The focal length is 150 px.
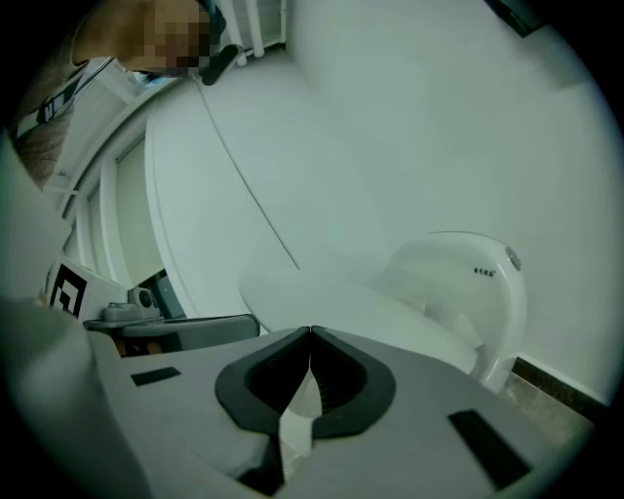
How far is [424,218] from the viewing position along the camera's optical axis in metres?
0.60

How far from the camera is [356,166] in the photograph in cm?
94.6

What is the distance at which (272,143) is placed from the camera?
0.87m

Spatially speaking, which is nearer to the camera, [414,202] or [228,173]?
[414,202]

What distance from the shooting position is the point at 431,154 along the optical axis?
41.7 cm

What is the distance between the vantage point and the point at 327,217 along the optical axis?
941 millimetres

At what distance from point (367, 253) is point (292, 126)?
42.13 inches

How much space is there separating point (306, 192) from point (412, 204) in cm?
62.5

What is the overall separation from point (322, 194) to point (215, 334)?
95.1 centimetres

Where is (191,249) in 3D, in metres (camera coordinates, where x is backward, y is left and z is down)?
(-0.843, 0.822, -0.002)

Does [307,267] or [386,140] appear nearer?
[386,140]

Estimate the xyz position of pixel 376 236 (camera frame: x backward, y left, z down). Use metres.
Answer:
(-0.989, -0.460, -0.092)

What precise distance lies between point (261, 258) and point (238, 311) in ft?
1.35

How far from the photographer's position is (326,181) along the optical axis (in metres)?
0.93

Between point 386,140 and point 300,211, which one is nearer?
point 386,140

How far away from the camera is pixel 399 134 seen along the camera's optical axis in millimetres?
511

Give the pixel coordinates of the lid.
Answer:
(342, 307)

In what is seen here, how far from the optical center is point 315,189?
0.92 metres
